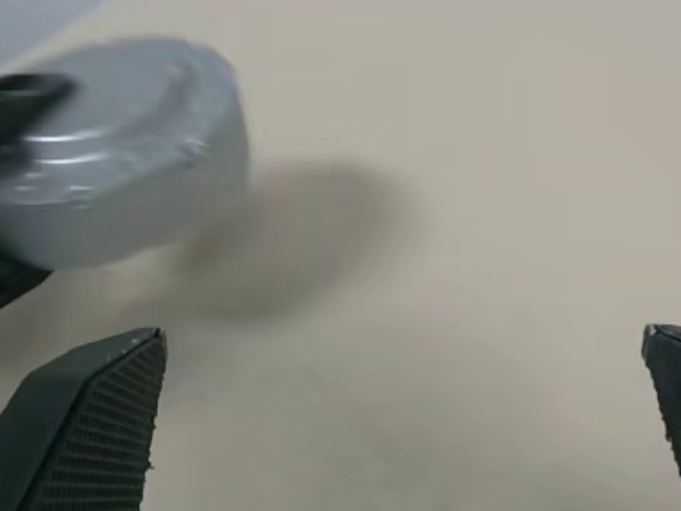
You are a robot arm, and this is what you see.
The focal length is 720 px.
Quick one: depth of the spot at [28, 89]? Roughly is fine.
8 in
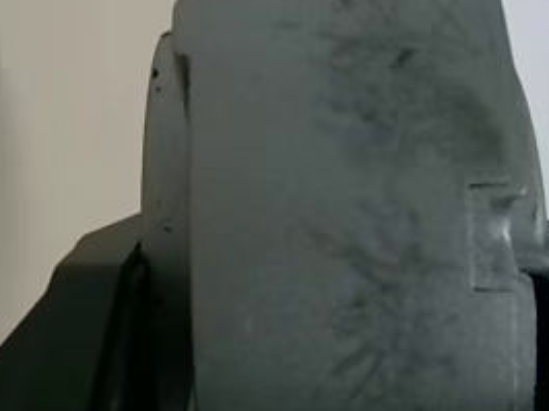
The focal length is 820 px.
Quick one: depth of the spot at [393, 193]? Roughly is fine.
3 in
